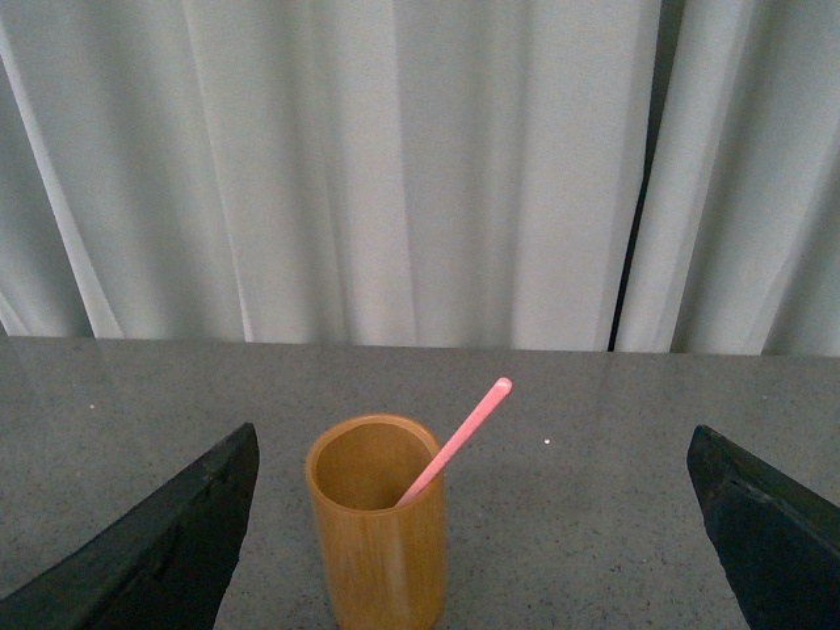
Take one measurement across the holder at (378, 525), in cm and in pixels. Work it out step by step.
True size ≈ 7.3 cm
Opposite edges: (316, 524), (442, 520)
Apparent size = √((442 - 316)² + (524 - 520)²) = 126 px
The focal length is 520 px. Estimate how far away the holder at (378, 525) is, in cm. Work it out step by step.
Depth = focal length × true size / apparent size = 520 × 7.3 / 126 = 30.1 cm
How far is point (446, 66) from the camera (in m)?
0.493
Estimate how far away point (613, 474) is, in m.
0.464
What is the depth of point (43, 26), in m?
0.491
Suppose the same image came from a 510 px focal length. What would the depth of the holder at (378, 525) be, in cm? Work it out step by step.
Depth = focal length × true size / apparent size = 510 × 7.3 / 126 = 29.5 cm
